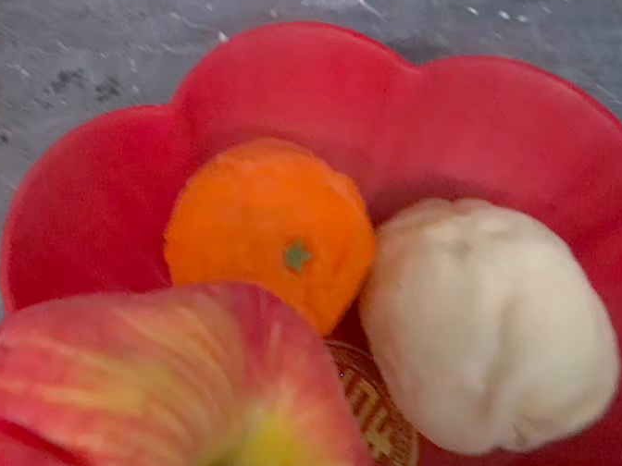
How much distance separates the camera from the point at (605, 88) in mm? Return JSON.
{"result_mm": 312}
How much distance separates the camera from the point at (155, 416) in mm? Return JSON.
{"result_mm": 71}
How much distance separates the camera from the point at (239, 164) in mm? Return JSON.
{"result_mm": 206}
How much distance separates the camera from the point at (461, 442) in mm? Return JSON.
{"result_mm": 209}
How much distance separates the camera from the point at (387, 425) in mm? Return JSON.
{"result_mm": 250}
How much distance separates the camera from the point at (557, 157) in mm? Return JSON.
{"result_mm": 253}
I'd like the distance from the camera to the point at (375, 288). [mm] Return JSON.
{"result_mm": 219}
